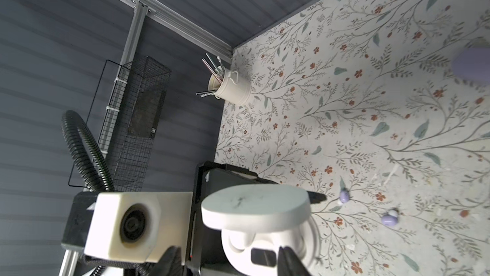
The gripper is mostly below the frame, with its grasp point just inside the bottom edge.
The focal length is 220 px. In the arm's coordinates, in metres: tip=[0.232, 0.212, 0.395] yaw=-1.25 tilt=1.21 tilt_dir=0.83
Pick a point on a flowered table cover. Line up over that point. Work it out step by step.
Flowered table cover: at (404, 130)
Where the gripper would land: (455, 263)
Gap right in the picture ≈ 0.002 m
Gap up in the picture ≈ 0.187 m
Picture right, in the arm's axes = (cos(yaw), sin(yaw)) = (cos(-1.25), sin(-1.25)) = (0.315, -0.949)
Picture up, in the arm's axes = (-sin(yaw), cos(yaw)) = (0.949, 0.315)
Move = gap right × picture right + gap up × picture up = 0.002 × (0.315, -0.949) + 0.187 × (0.949, 0.315) = (0.178, 0.057) m
Goal = tip + move = (0.232, 0.212) + (0.178, 0.057) = (0.410, 0.269) m
Distance to move = √(0.178² + 0.057²) = 0.187 m
Already lined up (within 0.02 m)? 0.187 ≥ 0.02, so no
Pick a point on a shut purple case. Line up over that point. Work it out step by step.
Shut purple case: at (480, 65)
Where the gripper would land: (455, 263)
Gap right in the picture ≈ 0.113 m
Gap up in the picture ≈ 0.226 m
Picture right, in the arm's axes = (cos(yaw), sin(yaw)) = (cos(-1.25), sin(-1.25)) = (0.315, -0.949)
Picture up, in the arm's axes = (-sin(yaw), cos(yaw)) = (0.949, 0.315)
Move = gap right × picture right + gap up × picture up = 0.113 × (0.315, -0.949) + 0.226 × (0.949, 0.315) = (0.250, -0.036) m
Goal = tip + move = (0.232, 0.212) + (0.250, -0.036) = (0.482, 0.176) m
Distance to move = √(0.250² + (-0.036)²) = 0.253 m
Already lined up (within 0.02 m)? 0.253 ≥ 0.02, so no
